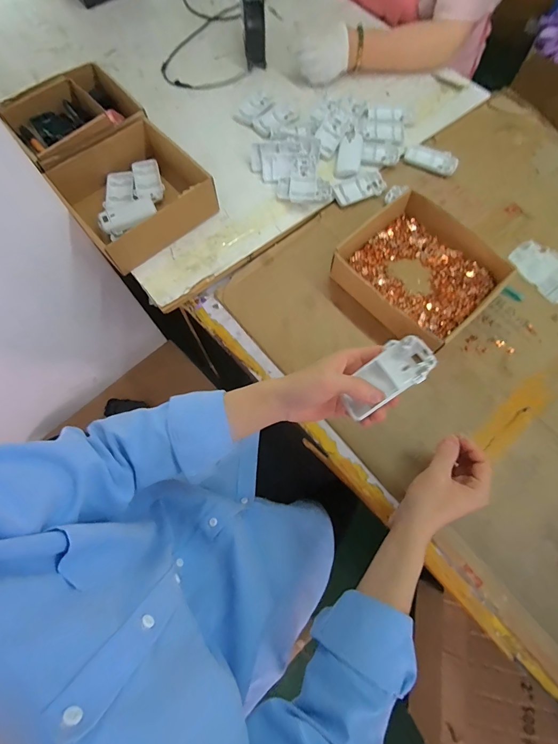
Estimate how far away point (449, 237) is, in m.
0.512
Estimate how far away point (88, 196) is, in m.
0.551
